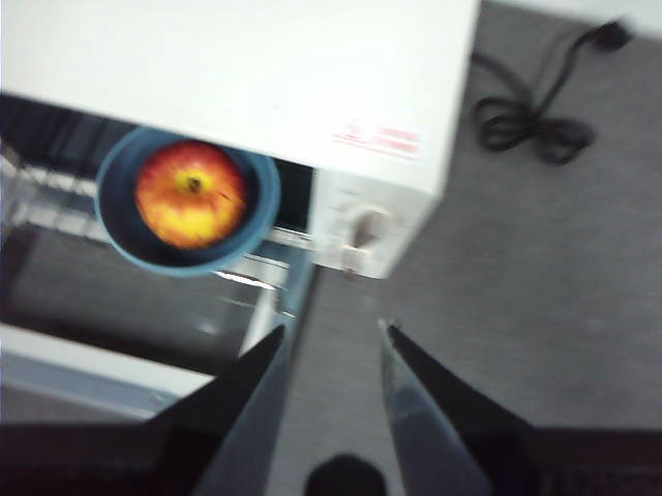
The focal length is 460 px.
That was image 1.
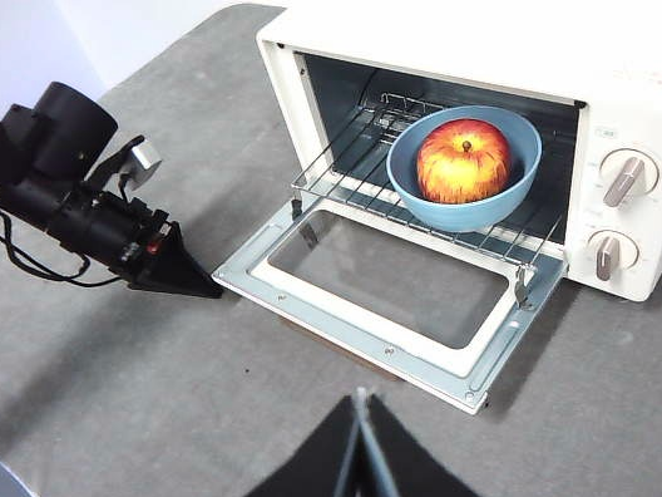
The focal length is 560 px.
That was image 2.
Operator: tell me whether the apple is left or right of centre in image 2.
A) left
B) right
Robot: B
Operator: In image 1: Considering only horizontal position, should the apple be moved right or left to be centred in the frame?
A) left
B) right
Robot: B
